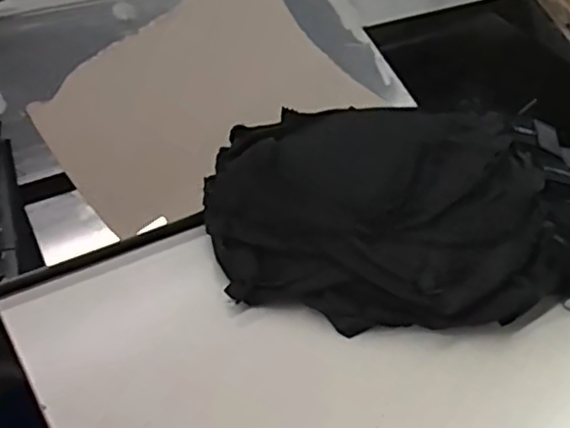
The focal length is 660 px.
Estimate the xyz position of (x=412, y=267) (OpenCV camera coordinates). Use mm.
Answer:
(96, 40, 489)

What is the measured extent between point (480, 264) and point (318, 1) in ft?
1.877

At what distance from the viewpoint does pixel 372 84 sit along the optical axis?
2.957ft

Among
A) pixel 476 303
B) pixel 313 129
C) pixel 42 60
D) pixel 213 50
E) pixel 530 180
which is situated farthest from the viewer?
pixel 213 50

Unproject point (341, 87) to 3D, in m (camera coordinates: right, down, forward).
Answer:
(0.076, -0.169, 0.883)

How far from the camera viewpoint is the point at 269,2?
0.909 metres

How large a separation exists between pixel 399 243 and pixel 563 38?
78.2 centimetres

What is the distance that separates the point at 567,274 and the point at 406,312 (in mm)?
135

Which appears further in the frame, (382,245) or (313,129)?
(313,129)

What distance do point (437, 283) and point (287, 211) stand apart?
128 millimetres

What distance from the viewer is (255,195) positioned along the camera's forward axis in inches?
20.58

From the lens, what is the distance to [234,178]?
0.544 meters

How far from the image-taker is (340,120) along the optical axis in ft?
1.974

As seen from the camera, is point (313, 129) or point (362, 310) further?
point (313, 129)

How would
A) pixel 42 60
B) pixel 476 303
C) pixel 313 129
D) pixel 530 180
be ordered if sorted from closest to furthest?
pixel 476 303
pixel 530 180
pixel 313 129
pixel 42 60

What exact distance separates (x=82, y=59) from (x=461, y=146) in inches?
18.13

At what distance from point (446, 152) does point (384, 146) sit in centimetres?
5.7

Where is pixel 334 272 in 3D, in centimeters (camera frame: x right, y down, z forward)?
(3.8, 4.5, 50.0)

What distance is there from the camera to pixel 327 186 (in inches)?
20.45

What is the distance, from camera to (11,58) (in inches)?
29.53

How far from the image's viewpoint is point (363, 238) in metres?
0.503

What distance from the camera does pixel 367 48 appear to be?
923 millimetres

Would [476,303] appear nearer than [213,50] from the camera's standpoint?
Yes
